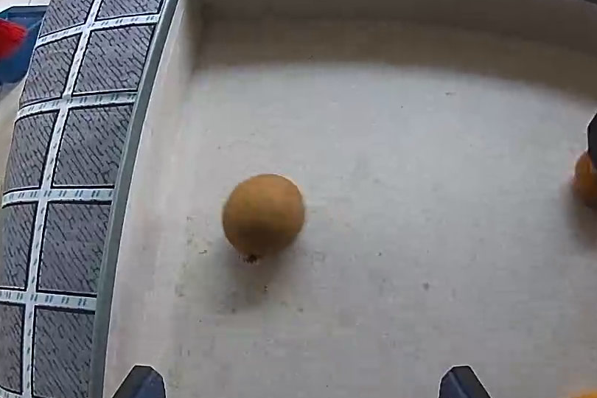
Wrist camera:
Prompt: If you scanned the image starting at its right edge, which would you reach last, the dark brown fruit @ (596, 188) or the tan round fruit @ (262, 215)?
Response: the tan round fruit

Prompt: Would it be wrong to say the part of the shallow beige box @ (180, 59) is in the right half of the picture?
Response: yes

Prompt: If the arms must not cross, with one working from the image's left and the other from its right, which object goes to the right arm, the tan round fruit @ (262, 215) or the dark brown fruit @ (596, 188)?
Response: the dark brown fruit

